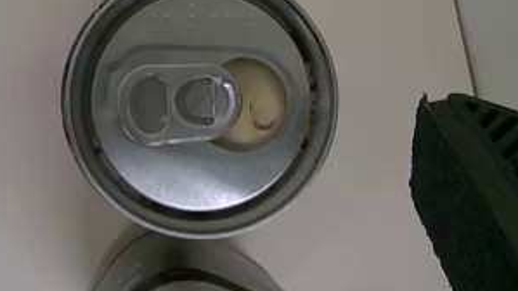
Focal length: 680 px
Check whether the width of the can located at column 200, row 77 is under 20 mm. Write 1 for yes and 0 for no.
0

